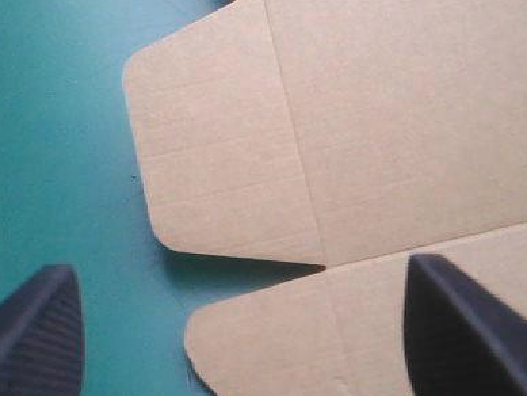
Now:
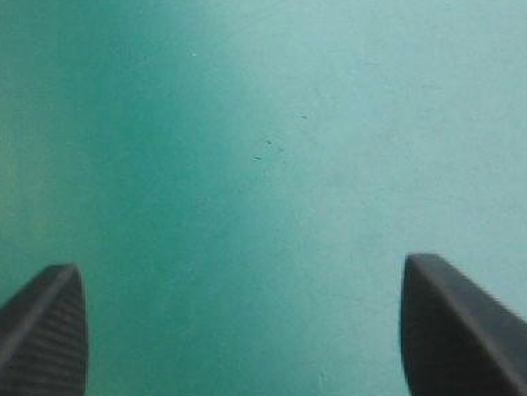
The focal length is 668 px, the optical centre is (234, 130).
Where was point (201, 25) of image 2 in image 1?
[80, 55]
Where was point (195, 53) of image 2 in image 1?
[74, 81]
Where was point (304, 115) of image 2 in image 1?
hidden
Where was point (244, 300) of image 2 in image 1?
[115, 311]
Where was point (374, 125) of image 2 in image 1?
hidden
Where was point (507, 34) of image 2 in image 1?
hidden
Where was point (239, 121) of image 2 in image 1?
[115, 144]
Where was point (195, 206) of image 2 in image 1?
[70, 224]
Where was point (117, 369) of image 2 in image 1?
out of view
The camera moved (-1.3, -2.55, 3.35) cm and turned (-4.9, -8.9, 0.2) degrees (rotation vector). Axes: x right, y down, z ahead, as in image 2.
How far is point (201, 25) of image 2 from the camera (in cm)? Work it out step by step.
In image 1: (80, 55)
Lens distortion: small
Corrected for the turn = (80, 55) rotated by (4.9, 8.9, -0.2) degrees = (185, -1)
Shift in y = -1 - 25 = -26 px
Pixels from centre = -1 - 130 = -131 px
Depth = (focal length * move down - pixels from centre * move ahead) / shift = (668 * (-2.55) - (-131) * 3.35) / (-26) = (-1703.4 - (-438.85)) / (-26) = -1264.55 / (-26) = 48.6 cm
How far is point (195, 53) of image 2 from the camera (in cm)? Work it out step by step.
In image 1: (74, 81)
Lens distortion: small
Corrected for the turn = (74, 81) rotated by (4.9, 8.9, -0.2) degrees = (179, 25)
Shift in y = 25 - 53 = -28 px
Pixels from centre = 25 - 130 = -105 px
Depth = (focal length * move down - pixels from centre * move ahead) / shift = (668 * (-2.55) - (-105) * 3.35) / (-28) = (-1703.4 - (-351.75)) / (-28) = -1351.65 / (-28) = 48.3 cm
